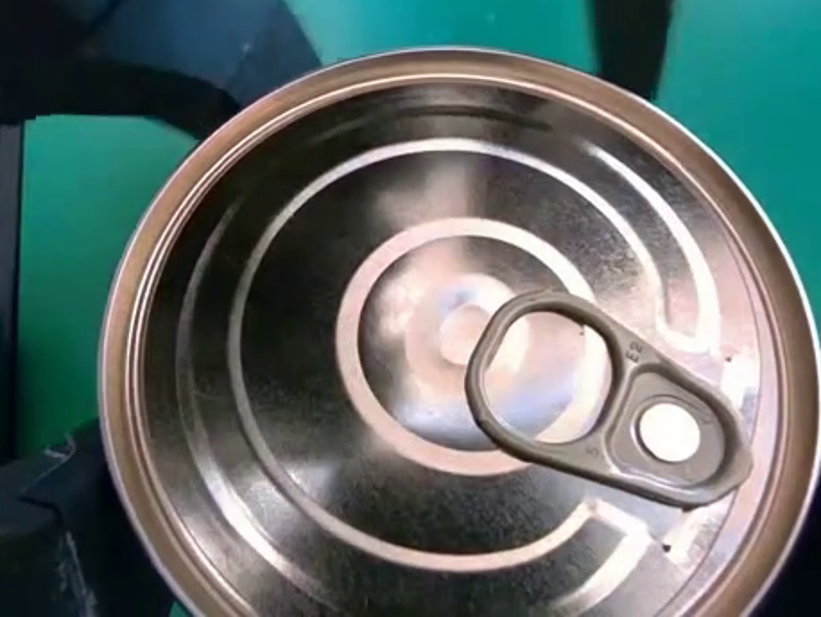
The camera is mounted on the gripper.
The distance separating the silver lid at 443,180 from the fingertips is 1.6 inches.
